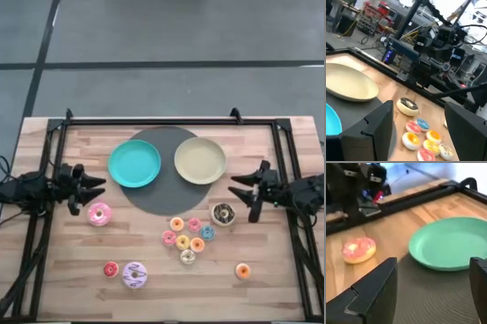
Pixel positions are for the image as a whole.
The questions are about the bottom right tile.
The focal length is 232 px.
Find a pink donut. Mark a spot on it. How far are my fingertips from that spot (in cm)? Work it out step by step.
Where the fingertips would meet: at (438, 270), depth ~ 10.9 cm
Pink donut: at (358, 250), depth ~ 54.2 cm
Forward = object depth - fingertip depth = 54.2 - 10.9 = 43.3 cm
Right of the fingertips ~ -14.4 cm
Down from the fingertips ~ 2.8 cm
Distance = sqrt(forward**2 + right**2 + down**2) = sqrt(43.3**2 + (-14.4)**2 + 2.8**2) = 45.7 cm
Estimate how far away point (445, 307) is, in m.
0.372
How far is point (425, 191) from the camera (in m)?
0.821
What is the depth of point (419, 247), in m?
0.525
